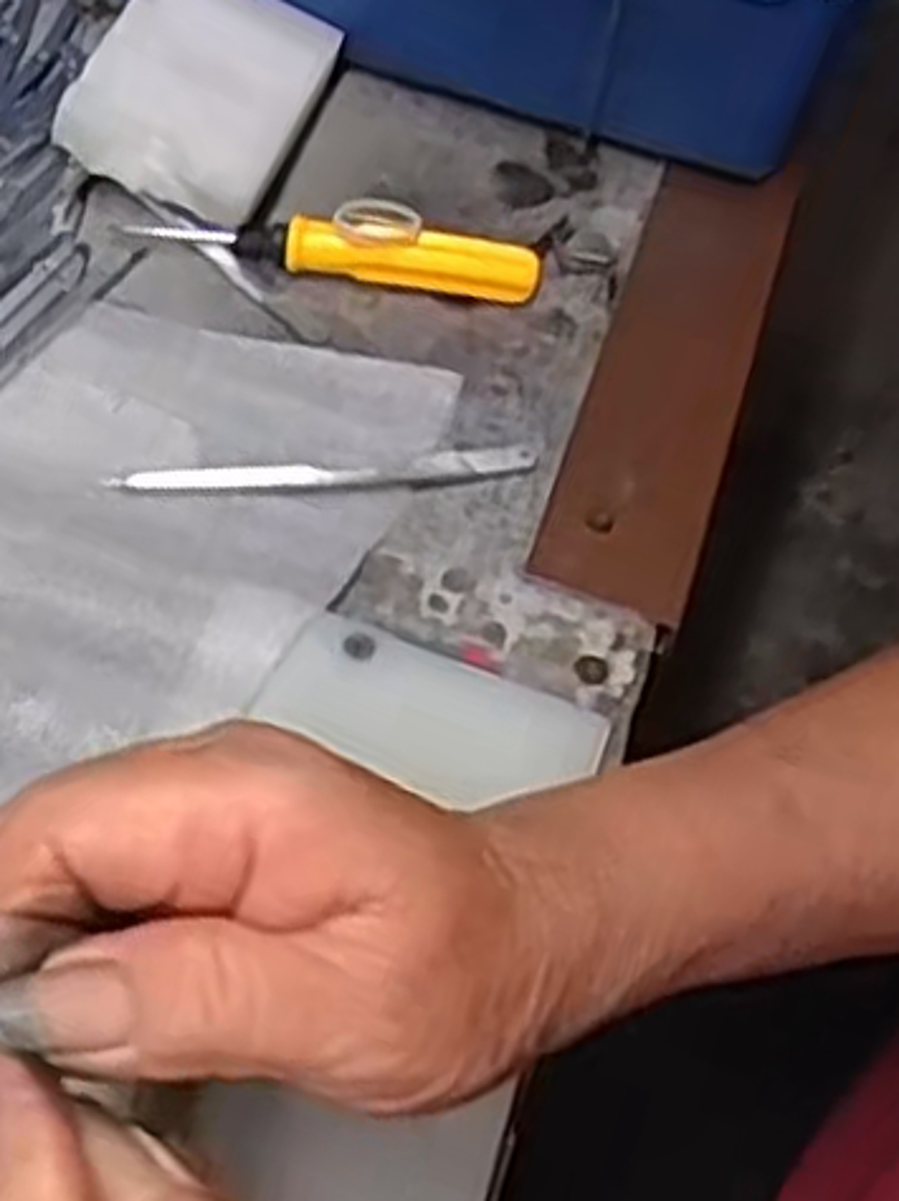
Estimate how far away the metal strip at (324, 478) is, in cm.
41.4
